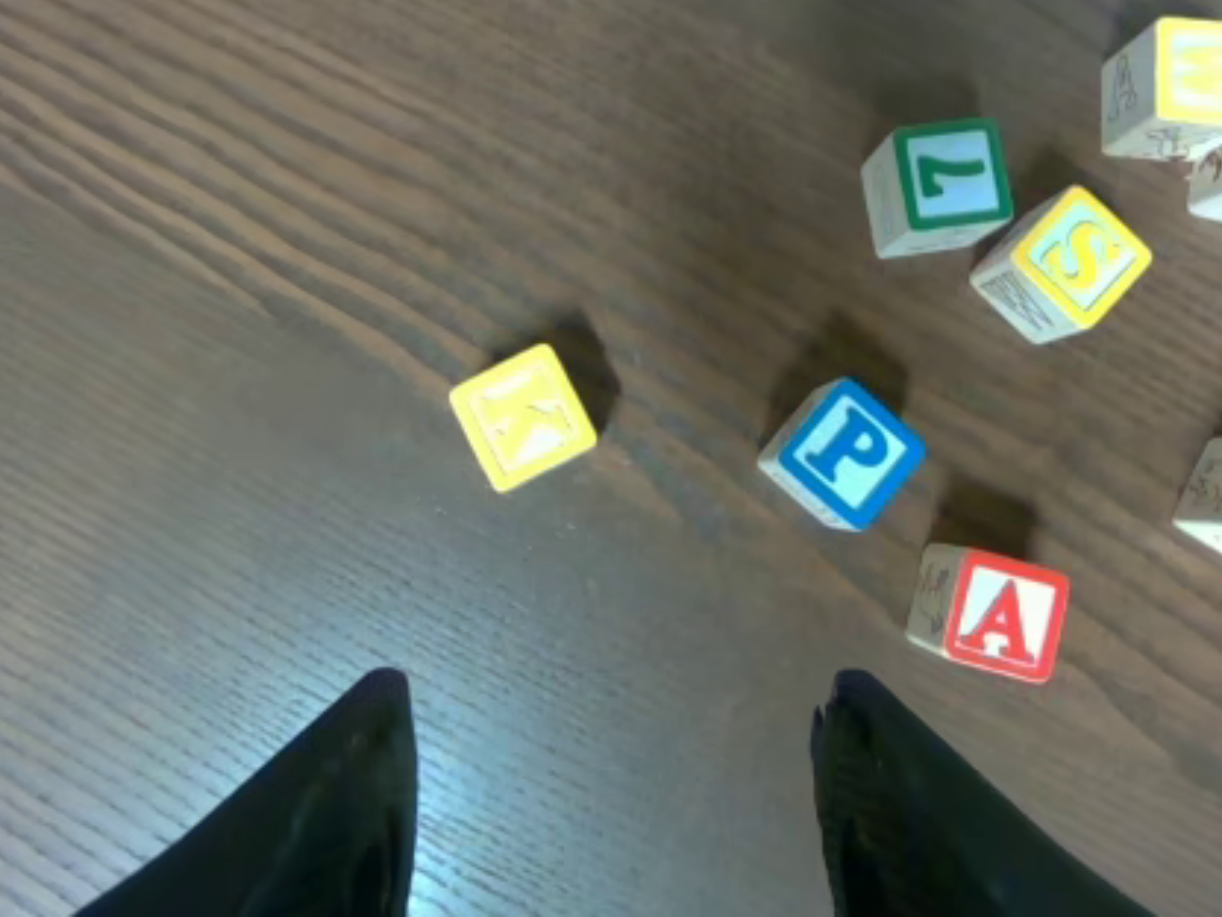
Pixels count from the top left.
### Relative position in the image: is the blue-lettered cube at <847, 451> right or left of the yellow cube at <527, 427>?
right

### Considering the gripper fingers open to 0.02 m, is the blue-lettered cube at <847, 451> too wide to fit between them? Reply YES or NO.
YES

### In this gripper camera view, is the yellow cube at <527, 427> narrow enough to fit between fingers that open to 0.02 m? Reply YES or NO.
NO

